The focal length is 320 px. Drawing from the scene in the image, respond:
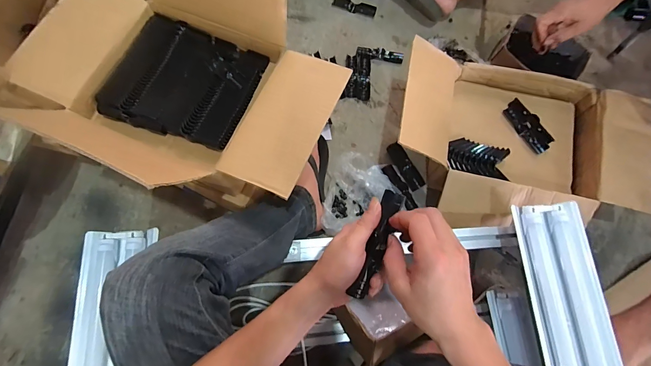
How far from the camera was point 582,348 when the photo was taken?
52.6 cm

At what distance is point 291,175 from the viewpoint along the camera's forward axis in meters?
0.511

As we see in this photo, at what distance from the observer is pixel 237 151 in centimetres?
54.7

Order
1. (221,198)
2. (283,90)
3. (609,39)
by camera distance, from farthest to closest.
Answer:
1. (609,39)
2. (221,198)
3. (283,90)

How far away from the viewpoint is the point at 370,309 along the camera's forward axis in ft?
2.175

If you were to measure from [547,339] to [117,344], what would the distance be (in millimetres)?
618

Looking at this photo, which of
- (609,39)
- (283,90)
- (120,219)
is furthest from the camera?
(609,39)

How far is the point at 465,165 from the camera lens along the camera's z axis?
27.78 inches

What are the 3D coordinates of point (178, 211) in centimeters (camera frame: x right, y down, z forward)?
(-36.4, 7.1, 79.8)

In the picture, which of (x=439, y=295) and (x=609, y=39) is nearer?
(x=439, y=295)

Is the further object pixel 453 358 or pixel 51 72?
pixel 51 72

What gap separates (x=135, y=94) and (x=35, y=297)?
559mm

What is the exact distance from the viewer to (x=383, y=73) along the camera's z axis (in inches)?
35.13

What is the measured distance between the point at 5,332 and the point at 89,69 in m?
0.628

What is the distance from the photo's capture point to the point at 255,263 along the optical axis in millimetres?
498

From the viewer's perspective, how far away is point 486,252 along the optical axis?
775 mm

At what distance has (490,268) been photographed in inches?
30.53

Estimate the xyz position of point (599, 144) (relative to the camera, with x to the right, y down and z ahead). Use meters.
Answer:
(0.602, -0.084, 0.708)

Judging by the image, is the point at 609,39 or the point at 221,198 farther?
the point at 609,39

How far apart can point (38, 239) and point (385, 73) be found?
979 millimetres

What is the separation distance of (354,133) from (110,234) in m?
0.584

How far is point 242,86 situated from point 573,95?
30.63 inches

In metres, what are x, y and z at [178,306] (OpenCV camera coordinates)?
(-0.170, 0.143, 0.374)
